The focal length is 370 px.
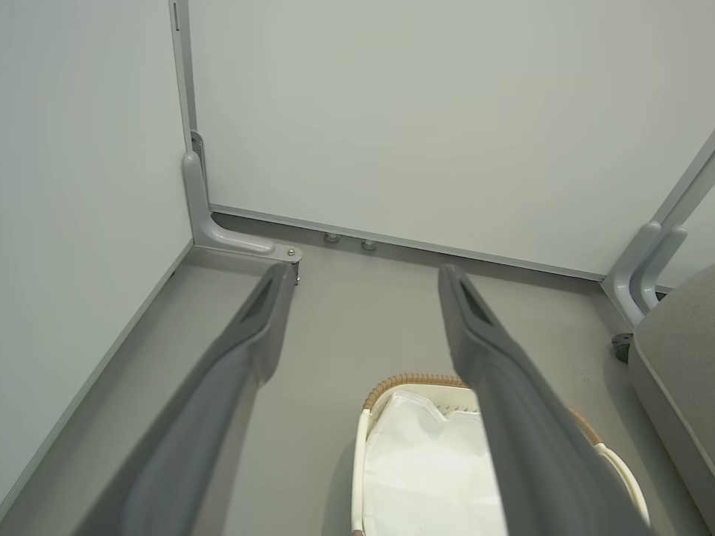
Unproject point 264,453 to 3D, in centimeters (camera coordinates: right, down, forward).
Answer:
(-13.7, 27.5, 52.0)

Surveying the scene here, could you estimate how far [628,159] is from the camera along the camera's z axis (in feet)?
2.353

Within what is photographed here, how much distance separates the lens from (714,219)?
2.541 feet

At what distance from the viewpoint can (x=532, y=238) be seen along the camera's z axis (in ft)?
2.757

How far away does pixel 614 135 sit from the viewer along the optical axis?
2.276 feet

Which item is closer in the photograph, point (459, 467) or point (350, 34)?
point (459, 467)

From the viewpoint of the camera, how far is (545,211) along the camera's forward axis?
800 millimetres

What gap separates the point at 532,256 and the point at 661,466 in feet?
1.573

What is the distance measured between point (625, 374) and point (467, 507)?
531mm

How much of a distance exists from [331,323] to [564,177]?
1.865ft

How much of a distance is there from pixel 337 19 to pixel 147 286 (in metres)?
0.552

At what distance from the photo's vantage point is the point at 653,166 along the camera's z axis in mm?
720

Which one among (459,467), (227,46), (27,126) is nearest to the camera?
(27,126)

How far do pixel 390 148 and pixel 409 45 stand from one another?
0.184m

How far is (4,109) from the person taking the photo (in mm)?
292

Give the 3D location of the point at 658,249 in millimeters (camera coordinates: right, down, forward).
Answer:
(699, -45, 820)

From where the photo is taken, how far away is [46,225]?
35.7 centimetres

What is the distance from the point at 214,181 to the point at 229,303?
28.8 cm

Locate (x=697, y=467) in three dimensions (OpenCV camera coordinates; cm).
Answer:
(50.1, 29.2, 49.0)

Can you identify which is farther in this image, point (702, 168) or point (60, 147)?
point (702, 168)

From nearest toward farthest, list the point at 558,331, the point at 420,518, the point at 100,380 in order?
the point at 420,518
the point at 100,380
the point at 558,331

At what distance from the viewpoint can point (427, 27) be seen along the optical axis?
621 millimetres

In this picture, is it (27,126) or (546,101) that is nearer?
(27,126)
